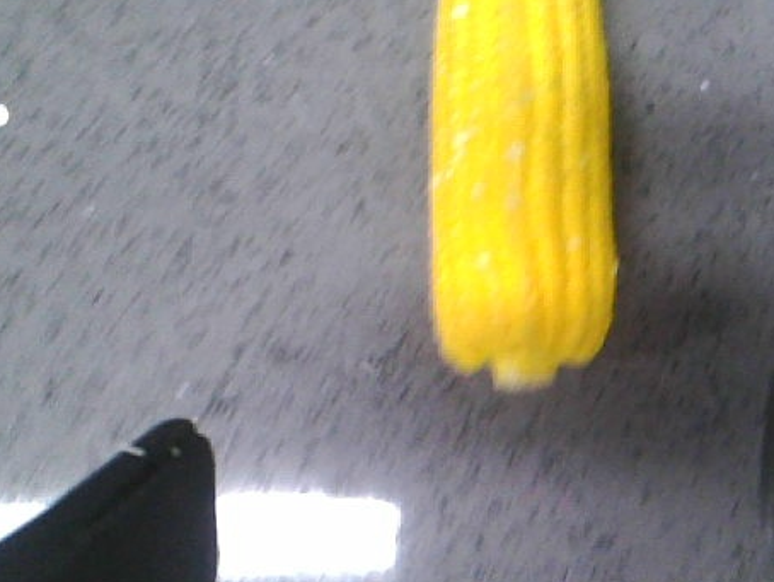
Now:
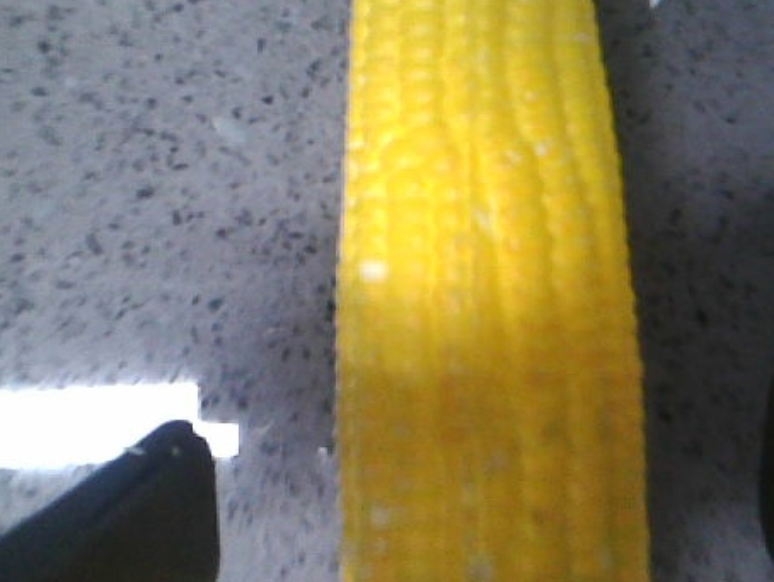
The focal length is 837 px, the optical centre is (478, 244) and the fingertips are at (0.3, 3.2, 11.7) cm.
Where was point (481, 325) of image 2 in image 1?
[516, 42]
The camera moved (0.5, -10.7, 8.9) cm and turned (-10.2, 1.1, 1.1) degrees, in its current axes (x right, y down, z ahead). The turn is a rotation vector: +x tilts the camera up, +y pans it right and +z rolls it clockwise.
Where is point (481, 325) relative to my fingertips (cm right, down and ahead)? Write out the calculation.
Match in image 1: (516, 42)
Lens distortion: small
With the camera's turn undone = (516, 42) rotated by (10.2, -1.1, -1.1) degrees = (496, -125)
Shift in y = -125 - 325 = -450 px
Pixels from centre = -125 - 244 = -369 px
Depth = (focal length * move down - pixels from centre * move ahead) / shift = (837 * (-10.7) - (-369) * 8.9) / (-450) = (-8955.9 - (-3284.1)) / (-450) = -5671.8 / (-450) = 12.6 cm
Right of the camera = (x - centre x) * depth / focal length = (481 - 478) * 12.6 / 837 = 0.0 cm
Down from the camera = (y - centre y) * depth / focal length = (325 - 244) * 12.6 / 837 = 1.2 cm
From the fingertips = (right, down, depth) - fingertips = (0.0, 1.2, 12.6) - (0.3, 3.2, 11.7) = (-0.3, -2.0, 0.9) cm
Between the fingers? no
